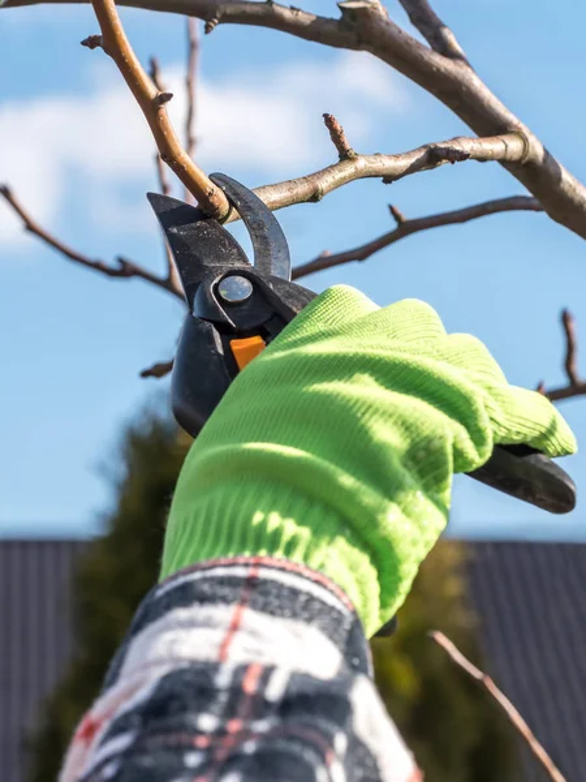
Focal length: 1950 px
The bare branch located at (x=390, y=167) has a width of 1 cm.
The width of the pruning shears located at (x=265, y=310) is 7 cm.
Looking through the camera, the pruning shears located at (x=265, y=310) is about 77 cm away.
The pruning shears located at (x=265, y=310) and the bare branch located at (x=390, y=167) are 17 cm apart.
